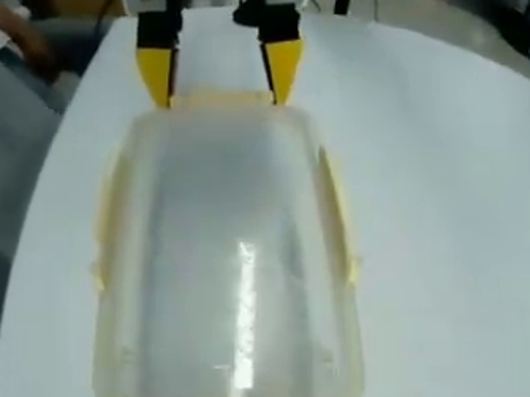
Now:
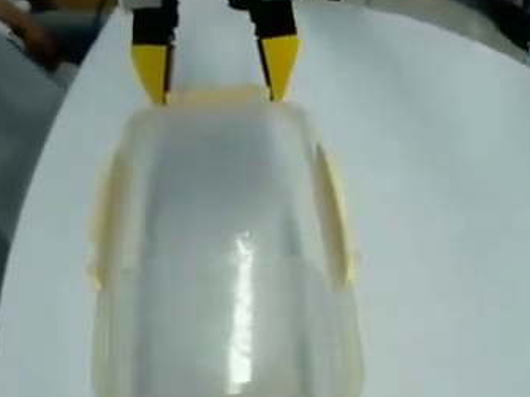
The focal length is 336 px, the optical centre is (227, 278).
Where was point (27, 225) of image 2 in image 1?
[27, 244]
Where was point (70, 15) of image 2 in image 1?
[72, 22]
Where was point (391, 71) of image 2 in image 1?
[396, 87]
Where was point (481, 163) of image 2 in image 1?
[484, 185]
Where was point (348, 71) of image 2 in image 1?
[353, 87]
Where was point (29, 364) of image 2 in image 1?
[31, 385]
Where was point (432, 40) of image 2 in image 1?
[439, 52]
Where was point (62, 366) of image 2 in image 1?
[63, 388]
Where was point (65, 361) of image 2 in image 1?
[66, 384]
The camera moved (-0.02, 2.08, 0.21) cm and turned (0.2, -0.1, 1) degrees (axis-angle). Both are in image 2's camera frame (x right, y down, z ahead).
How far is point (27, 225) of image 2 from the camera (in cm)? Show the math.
Match in image 1: (27, 244)
Lens distortion: too large to triangulate
Depth ~ 25.1 cm
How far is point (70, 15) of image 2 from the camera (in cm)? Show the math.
Match in image 1: (72, 22)
Lens distortion: too large to triangulate
Depth ~ 74.7 cm
